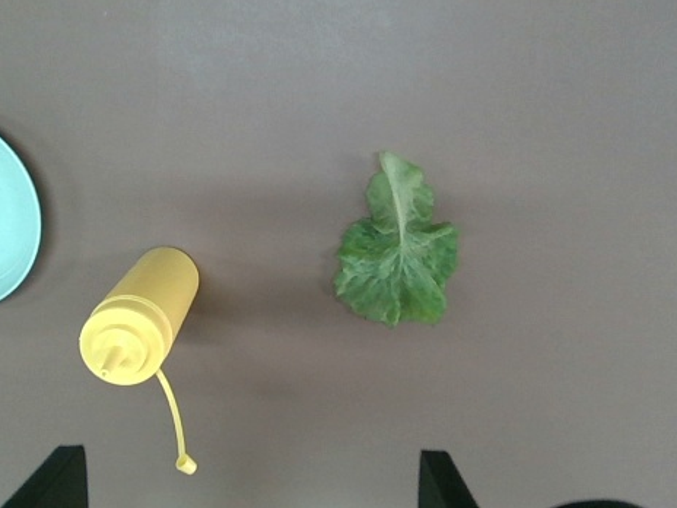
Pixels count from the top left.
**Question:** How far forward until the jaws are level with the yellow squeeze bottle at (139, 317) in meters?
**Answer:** 0.236 meters

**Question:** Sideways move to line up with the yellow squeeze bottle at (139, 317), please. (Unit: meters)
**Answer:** Left: 0.097 meters

